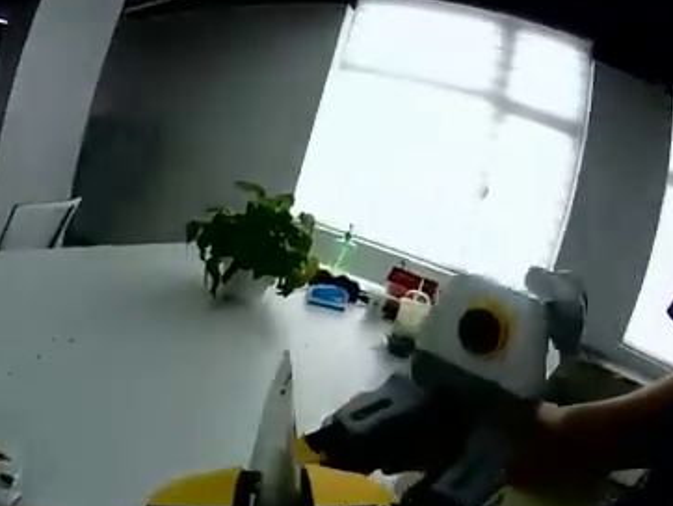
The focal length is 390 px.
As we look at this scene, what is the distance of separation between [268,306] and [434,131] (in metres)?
1.755

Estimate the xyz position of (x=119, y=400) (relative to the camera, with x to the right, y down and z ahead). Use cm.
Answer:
(-32.2, 22.2, 49.6)

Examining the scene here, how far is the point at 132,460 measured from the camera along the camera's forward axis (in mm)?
392

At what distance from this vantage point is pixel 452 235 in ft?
7.845

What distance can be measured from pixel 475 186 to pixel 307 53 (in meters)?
1.500

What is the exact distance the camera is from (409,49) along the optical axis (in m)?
2.410

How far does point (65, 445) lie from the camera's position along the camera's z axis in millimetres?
360

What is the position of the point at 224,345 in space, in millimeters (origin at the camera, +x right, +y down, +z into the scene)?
(-242, 199, 810)

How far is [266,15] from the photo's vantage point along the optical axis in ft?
8.846

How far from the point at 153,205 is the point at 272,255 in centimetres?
241.5

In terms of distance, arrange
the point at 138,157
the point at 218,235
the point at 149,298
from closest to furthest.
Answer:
the point at 149,298 → the point at 218,235 → the point at 138,157

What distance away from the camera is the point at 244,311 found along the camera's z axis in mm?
1064

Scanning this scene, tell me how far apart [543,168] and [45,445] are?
8.463 ft

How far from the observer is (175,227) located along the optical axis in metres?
2.948

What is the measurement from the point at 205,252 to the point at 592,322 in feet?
7.213

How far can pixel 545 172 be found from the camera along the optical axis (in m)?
2.159

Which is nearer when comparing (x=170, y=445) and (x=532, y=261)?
(x=170, y=445)

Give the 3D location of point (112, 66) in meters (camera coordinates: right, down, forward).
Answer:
(-2.131, -1.952, 3.151)

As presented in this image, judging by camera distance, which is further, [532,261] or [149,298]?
[532,261]

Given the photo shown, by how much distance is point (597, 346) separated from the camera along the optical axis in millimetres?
1994

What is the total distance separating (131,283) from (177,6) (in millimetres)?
3239

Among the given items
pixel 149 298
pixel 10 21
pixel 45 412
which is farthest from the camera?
pixel 10 21

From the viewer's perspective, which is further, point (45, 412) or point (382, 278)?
point (382, 278)
